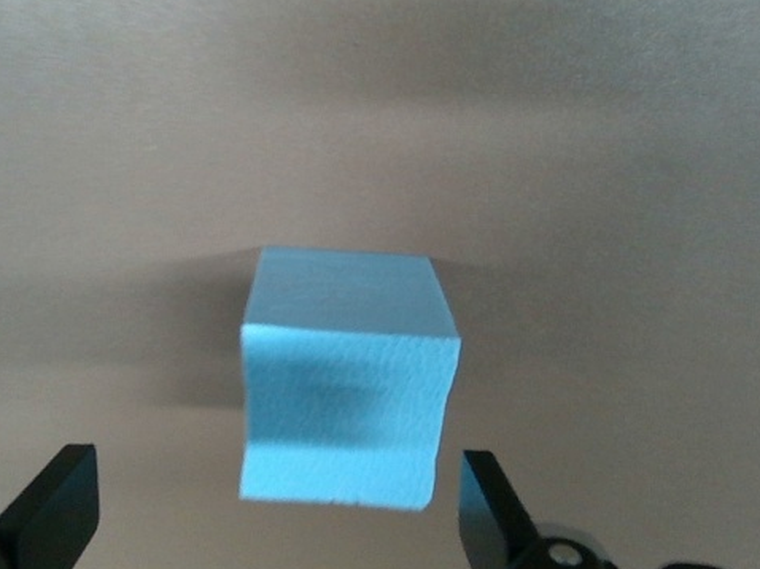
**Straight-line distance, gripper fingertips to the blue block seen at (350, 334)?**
1.8 inches

